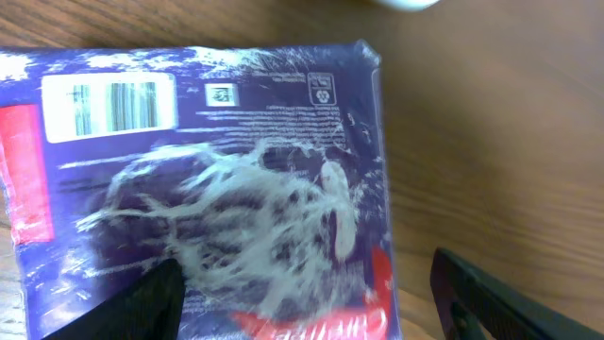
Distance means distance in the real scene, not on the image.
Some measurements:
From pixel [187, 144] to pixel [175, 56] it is 0.028 meters.
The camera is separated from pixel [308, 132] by 0.105 meters.
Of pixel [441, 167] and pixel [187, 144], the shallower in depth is pixel [187, 144].
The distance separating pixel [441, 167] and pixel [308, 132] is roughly 0.113 meters.
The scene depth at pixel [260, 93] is 0.101 meters.
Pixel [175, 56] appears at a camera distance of 0.096 meters.
